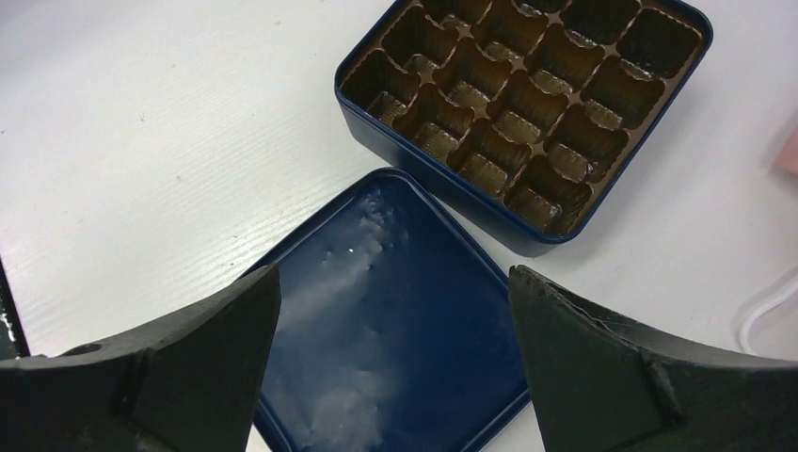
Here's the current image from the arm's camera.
**Tool tip moves 3 centimetres along its heading. Still short of the blue lid afterwards?
A. Yes B. No**
B

